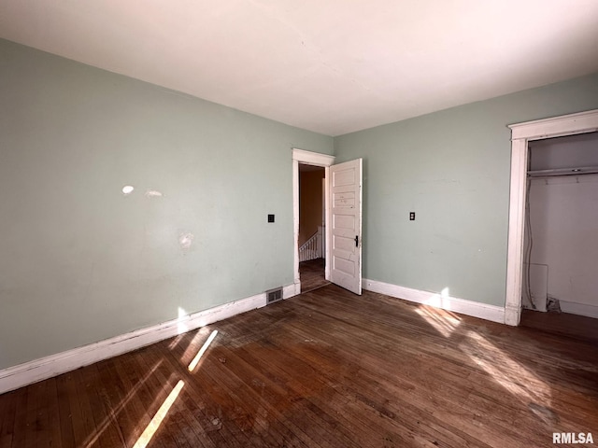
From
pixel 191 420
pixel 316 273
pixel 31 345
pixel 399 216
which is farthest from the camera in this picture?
pixel 316 273

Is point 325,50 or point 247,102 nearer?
point 325,50

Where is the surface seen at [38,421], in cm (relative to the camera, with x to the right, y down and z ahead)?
(-176, 133, 170)

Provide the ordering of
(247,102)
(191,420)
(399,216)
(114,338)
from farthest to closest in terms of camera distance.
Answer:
(399,216) → (247,102) → (114,338) → (191,420)

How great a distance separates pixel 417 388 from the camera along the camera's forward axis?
1966 mm

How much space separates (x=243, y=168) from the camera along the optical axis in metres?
3.37

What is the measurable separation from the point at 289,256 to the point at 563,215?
12.3 ft

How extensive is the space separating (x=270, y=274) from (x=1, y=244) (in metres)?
2.67

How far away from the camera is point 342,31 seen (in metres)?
1.83

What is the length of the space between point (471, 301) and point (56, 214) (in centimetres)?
454

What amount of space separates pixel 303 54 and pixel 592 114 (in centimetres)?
289

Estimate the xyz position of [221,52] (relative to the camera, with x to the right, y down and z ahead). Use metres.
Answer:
(-0.63, -1.41, 2.07)

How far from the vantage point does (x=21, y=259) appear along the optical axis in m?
1.99

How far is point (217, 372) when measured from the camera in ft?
7.14

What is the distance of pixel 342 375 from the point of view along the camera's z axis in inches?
83.8

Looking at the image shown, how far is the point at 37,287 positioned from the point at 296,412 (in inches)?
90.1

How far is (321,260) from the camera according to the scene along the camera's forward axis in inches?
268

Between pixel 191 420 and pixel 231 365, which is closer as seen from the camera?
pixel 191 420

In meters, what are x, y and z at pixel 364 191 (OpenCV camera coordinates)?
(1.12, -0.55, 4.28)

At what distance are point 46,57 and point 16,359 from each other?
8.03 ft

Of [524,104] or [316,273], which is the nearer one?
[524,104]

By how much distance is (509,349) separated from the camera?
2.48 meters

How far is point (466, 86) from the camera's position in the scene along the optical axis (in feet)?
8.82
